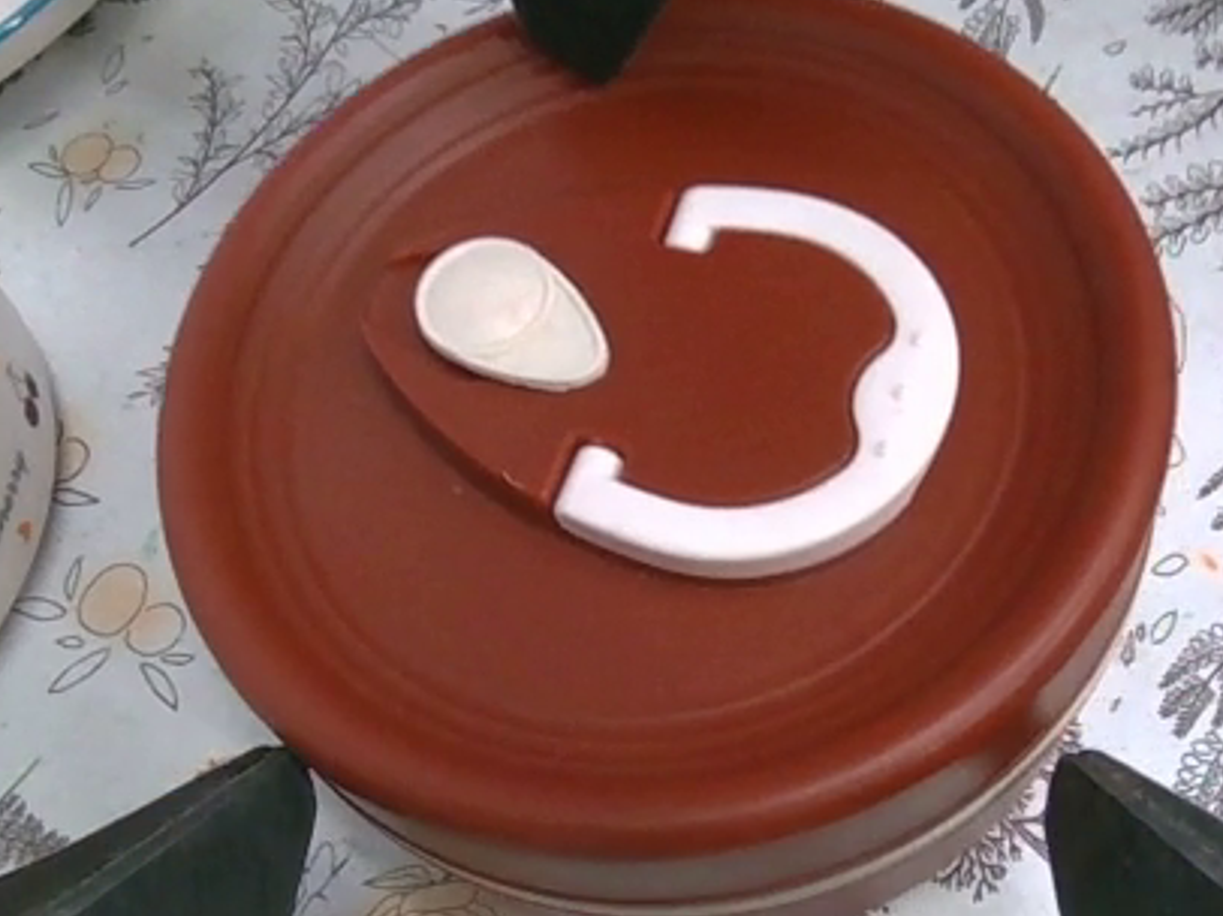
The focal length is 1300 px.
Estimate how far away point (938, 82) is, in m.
0.151
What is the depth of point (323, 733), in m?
0.128
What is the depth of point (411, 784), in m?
0.126
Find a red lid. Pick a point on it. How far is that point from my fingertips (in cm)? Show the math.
Where the fingertips would meet: at (683, 780), depth ≈ 14.9 cm
Red lid: at (664, 736), depth ≈ 12.7 cm
Ahead = object depth - fingertip depth = 12.7 - 14.9 = -2.2 cm
Right of the fingertips ≈ -0.2 cm
Down from the fingertips ≈ -0.7 cm
Total distance = sqrt(ahead^2 + right^2 + down^2) = sqrt((-2.2)^2 + (-0.2)^2 + (-0.7)^2) = 2.3 cm
